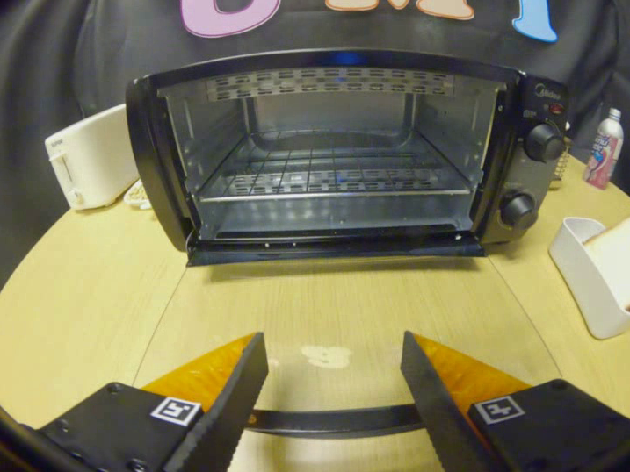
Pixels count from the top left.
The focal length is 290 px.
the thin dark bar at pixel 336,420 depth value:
14 cm
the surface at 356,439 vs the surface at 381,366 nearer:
the surface at 356,439
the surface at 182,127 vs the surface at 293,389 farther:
the surface at 182,127
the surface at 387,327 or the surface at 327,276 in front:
the surface at 387,327
